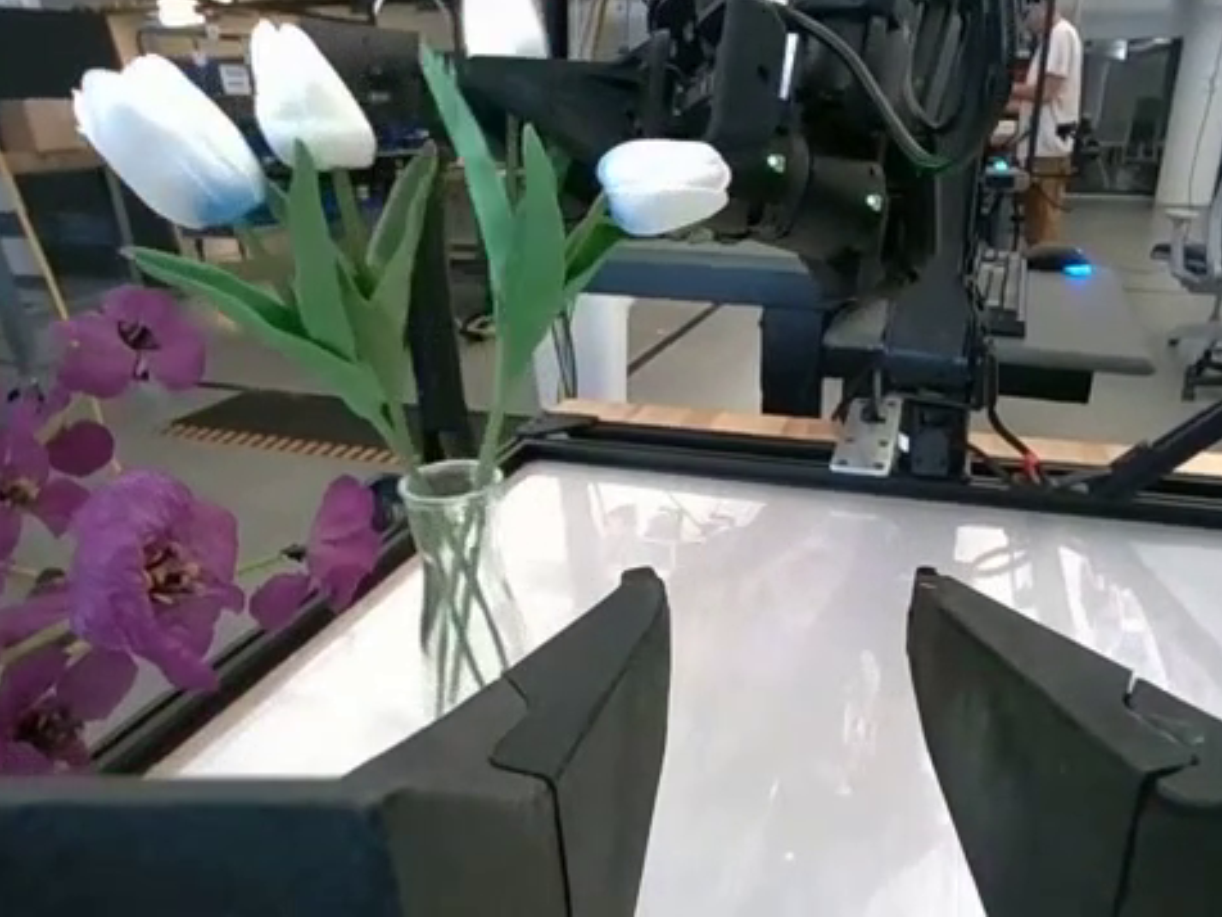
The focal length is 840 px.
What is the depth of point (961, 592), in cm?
9.9
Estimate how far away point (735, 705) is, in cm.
45.6
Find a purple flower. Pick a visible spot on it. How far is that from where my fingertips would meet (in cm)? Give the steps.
Where the fingertips would meet: at (795, 608), depth ≈ 11.0 cm
Purple flower: at (342, 545), depth ≈ 18.9 cm
Ahead = object depth − fingertip depth = 18.9 − 11.0 = 7.9 cm
Right of the fingertips ≈ -9.6 cm
Down from the fingertips ≈ 0.0 cm
Distance = √(ahead² + right² + down²) = √(7.9² + (-9.6)² + 0.0²) = 12.4 cm
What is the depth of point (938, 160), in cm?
44.1
